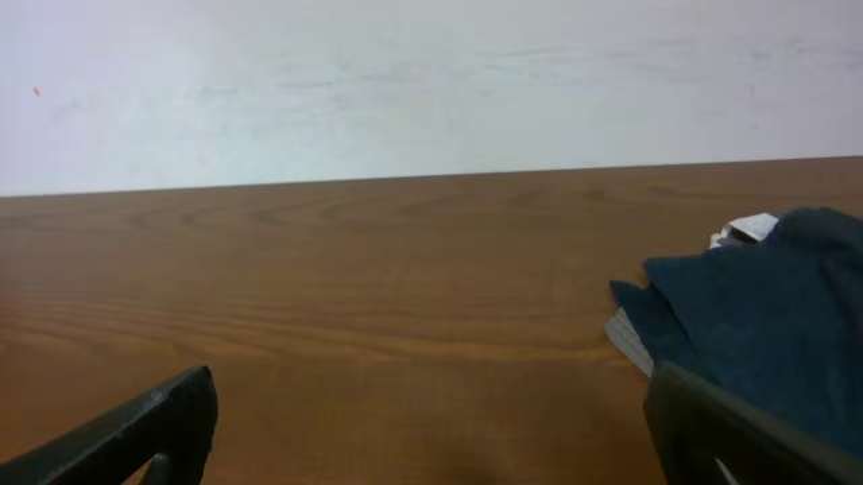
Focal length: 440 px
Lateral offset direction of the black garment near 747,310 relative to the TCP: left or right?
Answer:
Right
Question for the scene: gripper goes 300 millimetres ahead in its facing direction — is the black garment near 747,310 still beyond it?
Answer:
No
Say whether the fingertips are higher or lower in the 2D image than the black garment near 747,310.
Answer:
Lower
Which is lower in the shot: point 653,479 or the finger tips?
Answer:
Point 653,479
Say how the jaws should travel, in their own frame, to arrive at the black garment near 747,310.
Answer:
213 millimetres right, then 92 millimetres down, then 175 millimetres forward
